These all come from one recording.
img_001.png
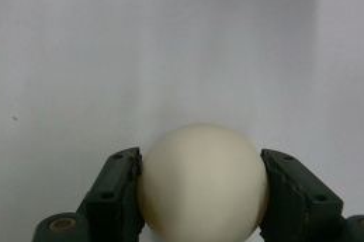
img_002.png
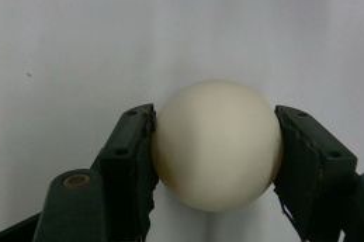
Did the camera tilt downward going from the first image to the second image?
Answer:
yes
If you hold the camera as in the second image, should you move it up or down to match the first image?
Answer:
up
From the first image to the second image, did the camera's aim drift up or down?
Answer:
down
